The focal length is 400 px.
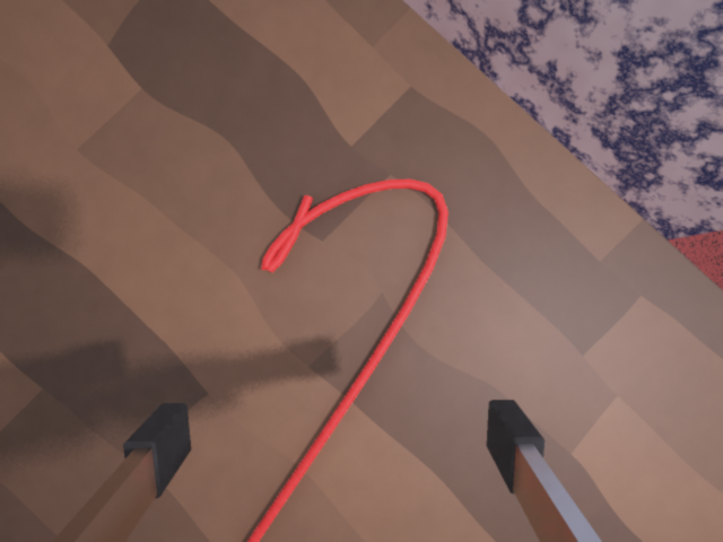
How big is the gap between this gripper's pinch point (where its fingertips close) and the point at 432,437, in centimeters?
9.9

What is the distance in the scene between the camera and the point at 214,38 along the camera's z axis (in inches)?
8.40

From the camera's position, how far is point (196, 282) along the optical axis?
0.205 meters

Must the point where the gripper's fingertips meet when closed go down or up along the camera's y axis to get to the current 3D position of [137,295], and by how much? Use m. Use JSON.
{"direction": "up", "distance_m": 0.035}

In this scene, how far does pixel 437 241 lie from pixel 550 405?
10.3 centimetres

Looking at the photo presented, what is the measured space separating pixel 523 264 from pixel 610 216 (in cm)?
5.4

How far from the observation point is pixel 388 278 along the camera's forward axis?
208 mm

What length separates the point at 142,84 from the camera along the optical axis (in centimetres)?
21.1

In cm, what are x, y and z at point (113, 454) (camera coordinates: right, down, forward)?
(-12.2, 9.1, 19.8)

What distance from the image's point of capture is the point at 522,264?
211 millimetres

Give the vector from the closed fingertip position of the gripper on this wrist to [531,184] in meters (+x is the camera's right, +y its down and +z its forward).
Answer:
(0.097, -0.093, 0.091)

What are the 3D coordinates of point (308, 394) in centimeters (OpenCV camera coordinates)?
(-2.7, 6.3, 20.3)

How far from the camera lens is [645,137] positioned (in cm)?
57.3

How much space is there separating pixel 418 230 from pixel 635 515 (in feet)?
0.598

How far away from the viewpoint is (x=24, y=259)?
0.203 meters

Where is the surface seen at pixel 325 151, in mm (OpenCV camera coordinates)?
(-19, -63, 211)

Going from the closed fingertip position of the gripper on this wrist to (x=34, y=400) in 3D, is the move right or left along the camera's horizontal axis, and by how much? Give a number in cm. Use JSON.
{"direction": "left", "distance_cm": 15.5}

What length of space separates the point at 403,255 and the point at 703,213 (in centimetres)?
63.8

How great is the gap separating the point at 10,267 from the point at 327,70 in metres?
0.191

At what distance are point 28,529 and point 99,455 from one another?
0.155 ft

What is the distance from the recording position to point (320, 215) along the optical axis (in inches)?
8.23

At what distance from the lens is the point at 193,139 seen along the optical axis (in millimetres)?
209
